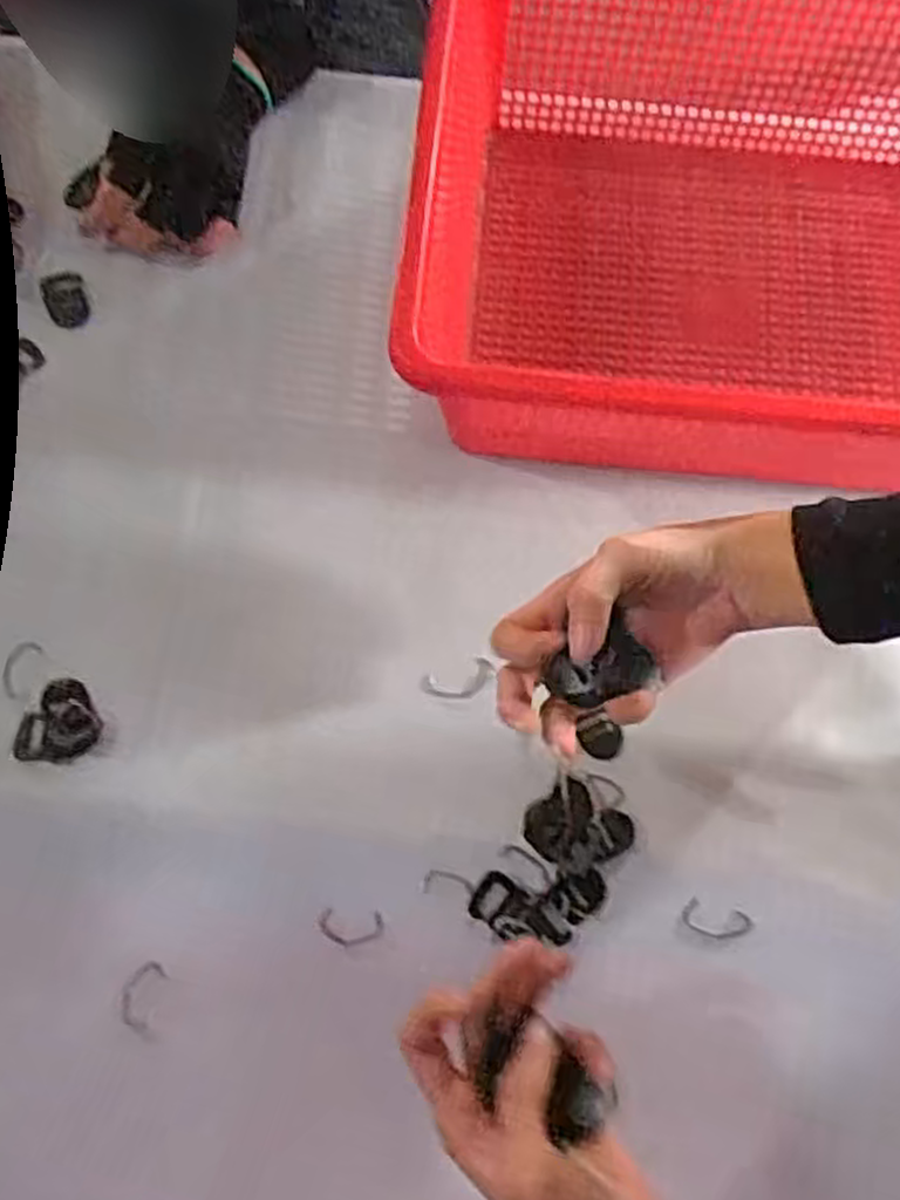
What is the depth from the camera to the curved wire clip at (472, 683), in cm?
49.5
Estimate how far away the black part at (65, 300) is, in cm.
56.7
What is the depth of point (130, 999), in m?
0.443
